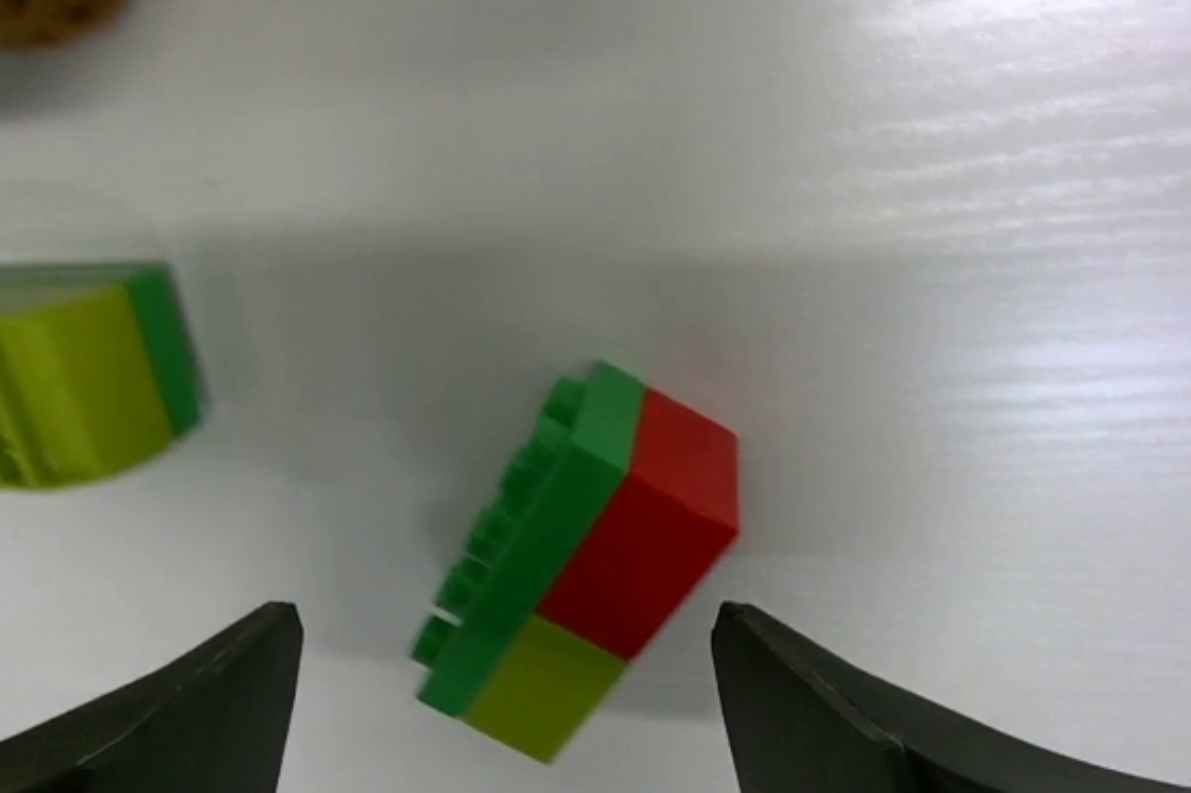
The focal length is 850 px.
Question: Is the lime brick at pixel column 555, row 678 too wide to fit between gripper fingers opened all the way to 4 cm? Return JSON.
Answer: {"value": false}

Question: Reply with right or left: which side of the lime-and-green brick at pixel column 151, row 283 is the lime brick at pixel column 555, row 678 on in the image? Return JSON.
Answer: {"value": "right"}

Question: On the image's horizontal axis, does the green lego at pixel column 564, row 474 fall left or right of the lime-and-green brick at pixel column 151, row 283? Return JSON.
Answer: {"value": "right"}

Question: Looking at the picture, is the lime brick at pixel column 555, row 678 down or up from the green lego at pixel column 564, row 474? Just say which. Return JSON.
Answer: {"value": "down"}

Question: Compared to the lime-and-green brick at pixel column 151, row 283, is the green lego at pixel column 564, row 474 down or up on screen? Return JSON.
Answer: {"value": "down"}

